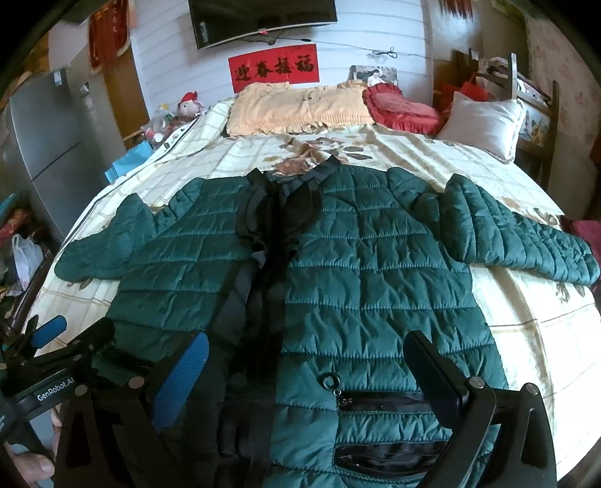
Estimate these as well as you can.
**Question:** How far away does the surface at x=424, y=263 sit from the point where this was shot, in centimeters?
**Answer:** 21.8 centimeters.

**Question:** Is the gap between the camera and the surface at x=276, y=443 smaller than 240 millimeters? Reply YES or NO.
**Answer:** YES.

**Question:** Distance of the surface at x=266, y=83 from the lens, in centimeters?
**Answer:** 92.6 centimeters.

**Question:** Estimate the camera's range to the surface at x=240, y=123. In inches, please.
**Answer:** 34.2 inches.

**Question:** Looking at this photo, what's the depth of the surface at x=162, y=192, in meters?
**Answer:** 0.497 meters.

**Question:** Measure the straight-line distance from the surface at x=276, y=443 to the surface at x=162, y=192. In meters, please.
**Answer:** 0.595 meters.

